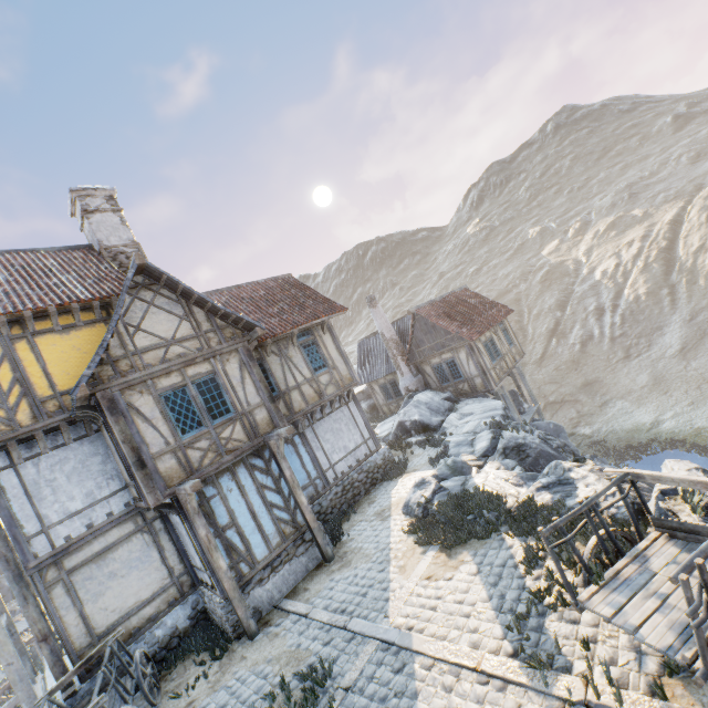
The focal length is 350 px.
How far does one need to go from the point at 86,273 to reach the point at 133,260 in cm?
329

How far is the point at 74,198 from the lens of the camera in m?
12.6

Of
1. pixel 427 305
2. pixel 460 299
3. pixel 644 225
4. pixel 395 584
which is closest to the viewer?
pixel 395 584

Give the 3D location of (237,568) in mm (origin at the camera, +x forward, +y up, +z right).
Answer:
(9250, -5593, -3050)

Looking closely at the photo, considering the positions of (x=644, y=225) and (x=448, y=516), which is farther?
(x=644, y=225)

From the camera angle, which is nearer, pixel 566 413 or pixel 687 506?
pixel 687 506

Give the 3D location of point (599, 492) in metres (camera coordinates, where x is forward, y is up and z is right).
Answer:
(5.05, -1.98, 3.49)

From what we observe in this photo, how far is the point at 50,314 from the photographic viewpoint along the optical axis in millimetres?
9609

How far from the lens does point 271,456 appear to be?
10.7 meters

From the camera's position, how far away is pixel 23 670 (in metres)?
7.96

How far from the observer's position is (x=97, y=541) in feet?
30.7

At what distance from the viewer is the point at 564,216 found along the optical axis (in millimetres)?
69062

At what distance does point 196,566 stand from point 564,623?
9.24m

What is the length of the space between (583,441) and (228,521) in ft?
95.9

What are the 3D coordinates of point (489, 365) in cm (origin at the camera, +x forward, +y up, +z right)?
(1998, -66, 765)

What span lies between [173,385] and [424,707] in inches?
334

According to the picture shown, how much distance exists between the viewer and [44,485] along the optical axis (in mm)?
9055

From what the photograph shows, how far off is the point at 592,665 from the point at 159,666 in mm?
10092

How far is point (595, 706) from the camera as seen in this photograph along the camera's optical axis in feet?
13.6

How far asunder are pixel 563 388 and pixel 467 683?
3619 cm

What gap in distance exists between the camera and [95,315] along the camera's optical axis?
10508mm

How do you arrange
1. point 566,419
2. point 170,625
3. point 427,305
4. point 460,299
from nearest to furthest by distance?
point 170,625 → point 427,305 → point 460,299 → point 566,419
